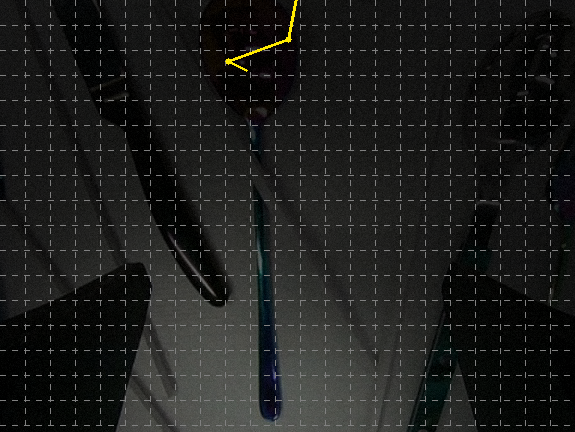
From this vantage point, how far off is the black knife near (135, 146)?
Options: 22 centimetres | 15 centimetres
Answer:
22 centimetres
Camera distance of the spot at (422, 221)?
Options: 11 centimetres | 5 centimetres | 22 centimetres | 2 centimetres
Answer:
22 centimetres
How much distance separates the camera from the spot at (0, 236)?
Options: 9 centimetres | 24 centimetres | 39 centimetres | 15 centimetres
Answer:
24 centimetres
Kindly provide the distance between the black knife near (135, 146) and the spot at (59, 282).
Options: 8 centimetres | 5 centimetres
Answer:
8 centimetres
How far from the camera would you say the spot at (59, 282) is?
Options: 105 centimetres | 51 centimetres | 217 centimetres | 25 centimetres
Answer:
25 centimetres
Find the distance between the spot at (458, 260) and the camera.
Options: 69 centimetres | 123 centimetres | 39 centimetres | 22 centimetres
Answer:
22 centimetres
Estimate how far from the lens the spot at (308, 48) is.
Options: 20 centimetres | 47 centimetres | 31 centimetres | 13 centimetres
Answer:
20 centimetres
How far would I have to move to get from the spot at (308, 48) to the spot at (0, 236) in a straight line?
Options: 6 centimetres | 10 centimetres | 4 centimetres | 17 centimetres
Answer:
17 centimetres
